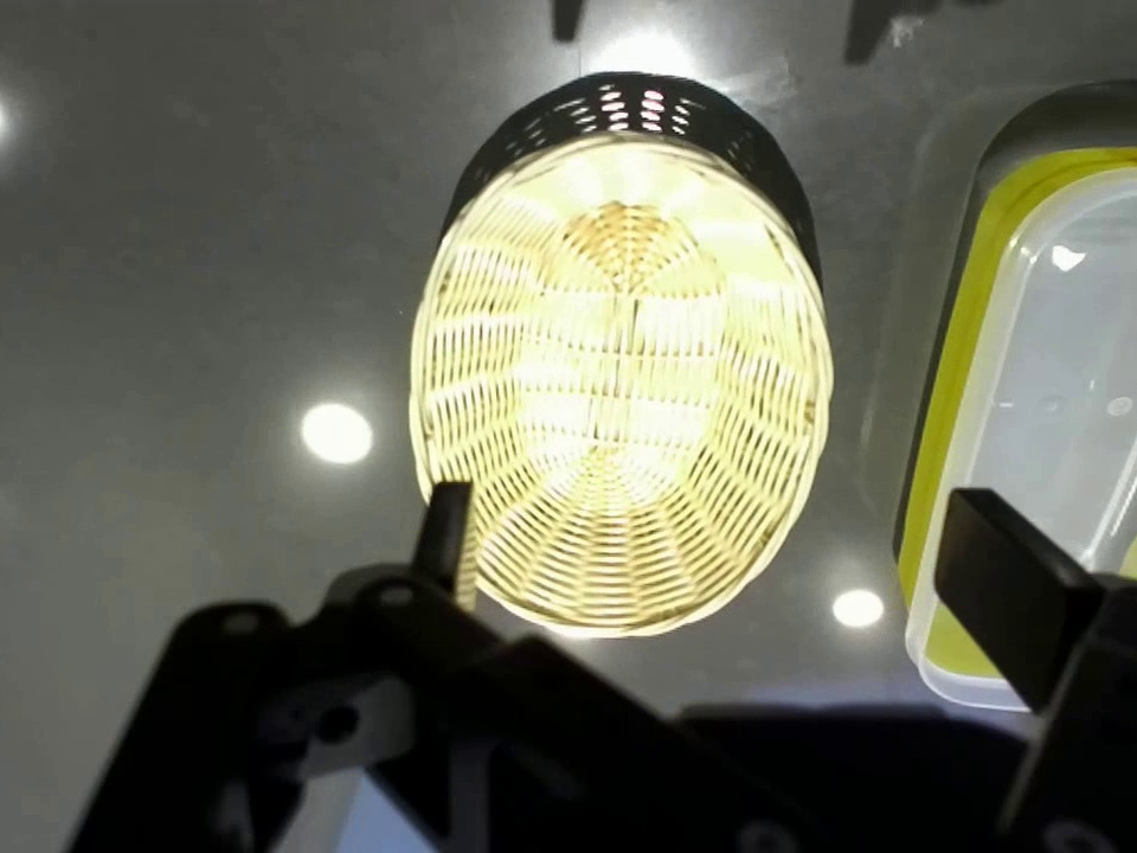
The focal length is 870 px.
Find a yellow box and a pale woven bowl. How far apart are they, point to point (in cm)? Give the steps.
Yellow box: pixel (1107, 415), depth: about 37.2 cm
Pale woven bowl: pixel (611, 390), depth: about 39.6 cm
Difference across the image: about 21.1 cm
Depth difference = 39.6 - 37.2 = 2.4 cm
Total distance = sqrt(difference across the image^2 + depth difference^2) = sqrt(21.1^2 + 2.4^2) = 21.2 cm
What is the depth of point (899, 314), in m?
0.36
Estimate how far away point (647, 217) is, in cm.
35.4
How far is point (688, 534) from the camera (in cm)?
40.1
